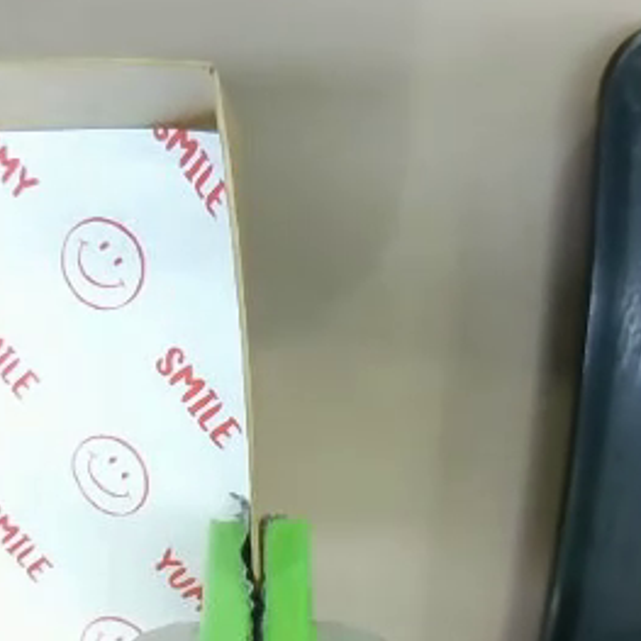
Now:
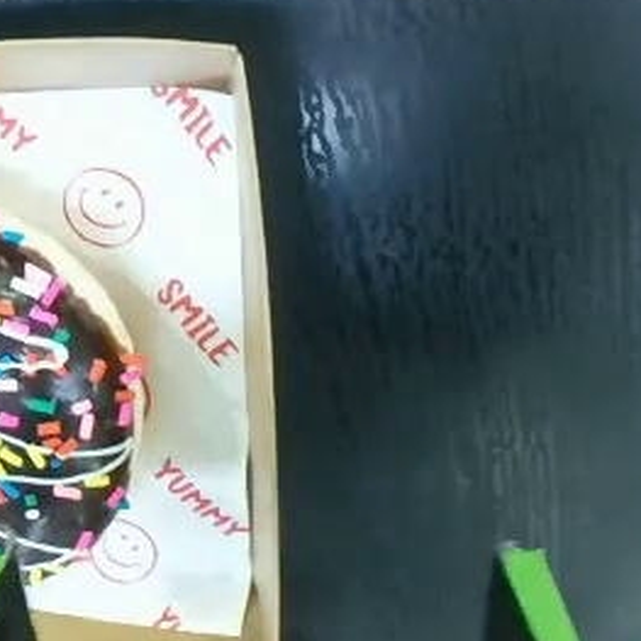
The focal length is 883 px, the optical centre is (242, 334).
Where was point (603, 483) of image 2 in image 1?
out of view
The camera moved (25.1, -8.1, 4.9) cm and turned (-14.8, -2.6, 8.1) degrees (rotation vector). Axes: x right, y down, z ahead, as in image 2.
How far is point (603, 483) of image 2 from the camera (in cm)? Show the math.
Same point in image 1: out of view, so can't triangulate
Depth by eye ≈ 19.2 cm
